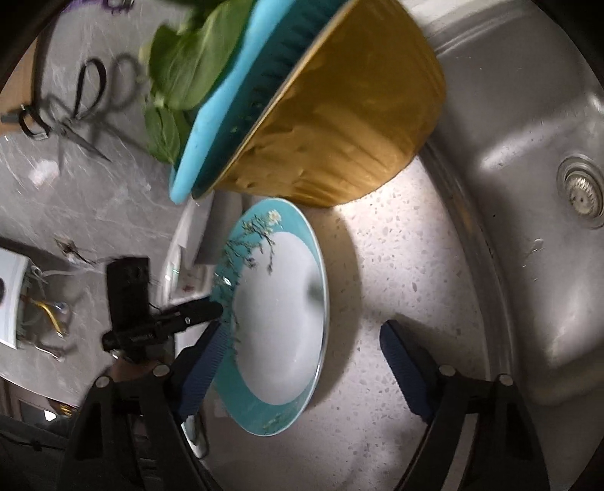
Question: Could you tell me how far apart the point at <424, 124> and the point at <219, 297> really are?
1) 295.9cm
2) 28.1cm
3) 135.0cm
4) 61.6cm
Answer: 2

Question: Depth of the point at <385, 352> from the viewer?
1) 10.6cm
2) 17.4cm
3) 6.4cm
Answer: 1

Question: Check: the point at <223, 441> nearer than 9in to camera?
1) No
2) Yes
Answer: 1

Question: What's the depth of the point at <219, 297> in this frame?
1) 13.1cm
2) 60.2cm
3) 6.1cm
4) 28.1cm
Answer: 4

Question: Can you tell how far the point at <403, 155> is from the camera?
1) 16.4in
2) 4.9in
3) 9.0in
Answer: 2

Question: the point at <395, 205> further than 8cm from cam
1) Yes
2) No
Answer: 1

